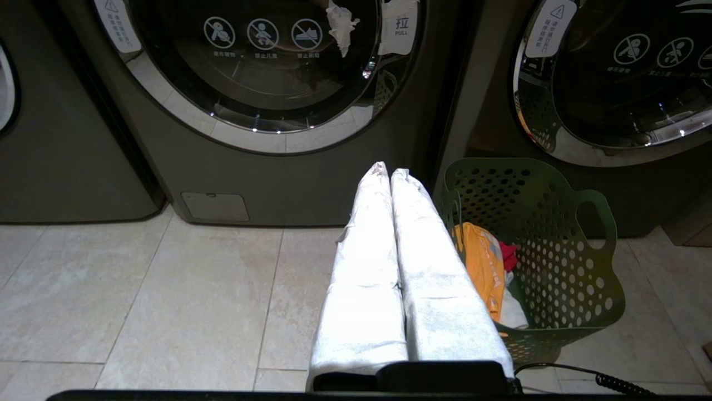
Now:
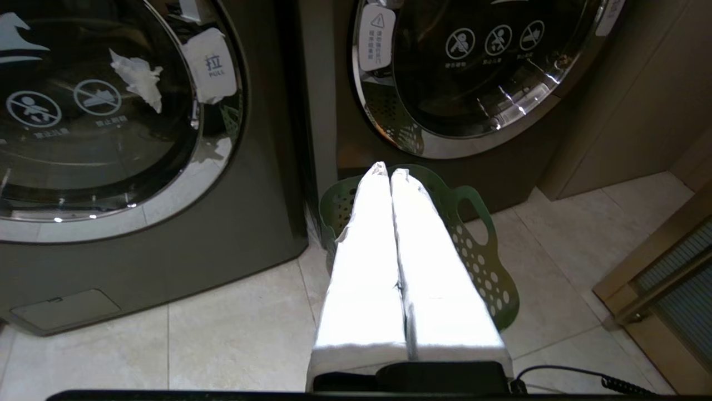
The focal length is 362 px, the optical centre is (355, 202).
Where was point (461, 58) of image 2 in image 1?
[627, 64]
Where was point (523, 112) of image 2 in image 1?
[681, 134]
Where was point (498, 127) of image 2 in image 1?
[648, 144]
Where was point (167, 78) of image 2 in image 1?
[360, 29]
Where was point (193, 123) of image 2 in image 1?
[365, 73]
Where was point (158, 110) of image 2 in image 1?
[343, 55]
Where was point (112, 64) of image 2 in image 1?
[327, 9]
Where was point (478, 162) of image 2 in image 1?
[607, 177]
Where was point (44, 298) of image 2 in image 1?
[204, 190]
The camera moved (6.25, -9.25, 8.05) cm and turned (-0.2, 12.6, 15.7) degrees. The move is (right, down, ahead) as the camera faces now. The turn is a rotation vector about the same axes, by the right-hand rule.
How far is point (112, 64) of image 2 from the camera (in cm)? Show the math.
Same point in image 1: (327, 9)
Lens distortion: small
Corrected for the turn = (327, 9) rotated by (0.2, -12.6, -15.7) degrees = (189, 23)
Disparity in x = 189 - 112 = 77 px
Pixels from centre = 189 - 355 = -166 px
Depth = (focal length * move right - pixels from centre * move ahead) / disparity = (362 * 6.25 - (-166) * 8.05) / 77 = (2262.5 - (-1336.3)) / 77 = 3598.8 / 77 = 46.7 cm
